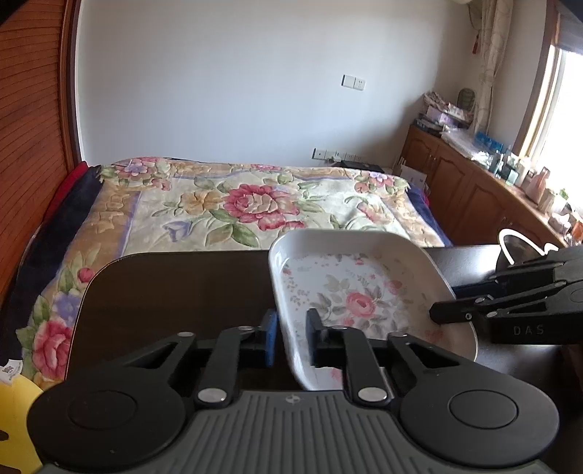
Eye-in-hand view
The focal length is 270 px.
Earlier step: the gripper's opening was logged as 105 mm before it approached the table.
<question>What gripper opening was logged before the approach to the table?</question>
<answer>The logged gripper opening was 105 mm.</answer>
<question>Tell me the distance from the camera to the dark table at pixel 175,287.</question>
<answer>about 0.180 m</answer>
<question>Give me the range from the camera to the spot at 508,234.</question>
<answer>about 0.258 m</answer>
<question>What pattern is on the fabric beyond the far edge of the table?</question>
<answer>It has pink and red flowers with green leaves on a light background.</answer>
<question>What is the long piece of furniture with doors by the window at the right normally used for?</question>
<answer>Storing things</answer>
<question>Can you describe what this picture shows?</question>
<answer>A black gripper reaches toward a pale, shallow dish standing on a dark table, with patterned fabric, a white wall and a wooden cabinet behind it.</answer>
